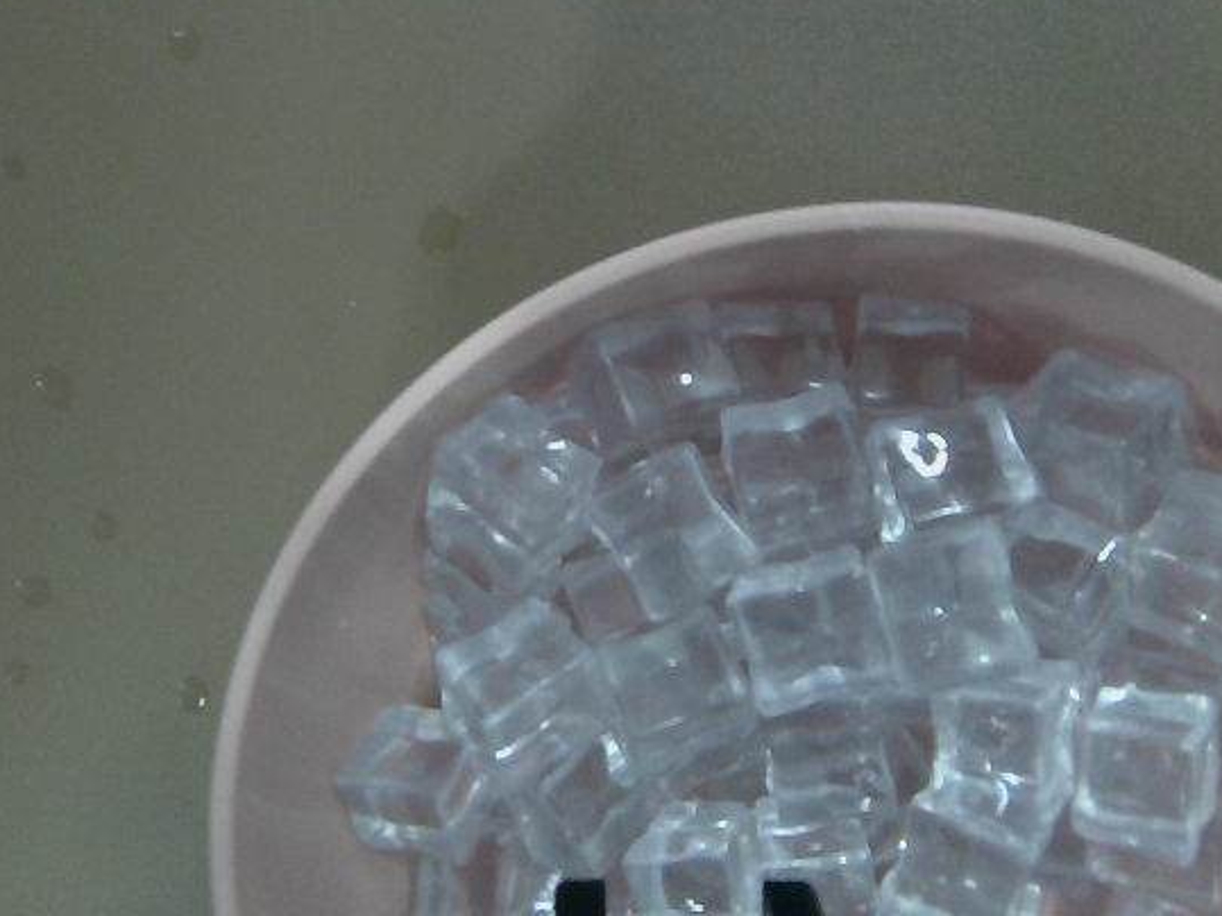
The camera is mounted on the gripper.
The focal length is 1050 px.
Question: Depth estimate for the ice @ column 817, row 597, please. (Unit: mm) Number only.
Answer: 191

